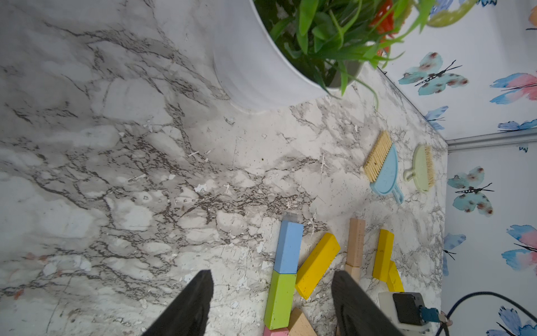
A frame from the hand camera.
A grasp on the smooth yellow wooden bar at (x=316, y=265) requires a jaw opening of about 3.4 centimeters.
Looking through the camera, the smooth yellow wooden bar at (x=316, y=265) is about 26.9 centimeters away.
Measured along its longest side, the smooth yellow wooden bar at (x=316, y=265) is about 9.3 centimeters.
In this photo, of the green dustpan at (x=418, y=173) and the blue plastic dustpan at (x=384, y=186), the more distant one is the green dustpan.
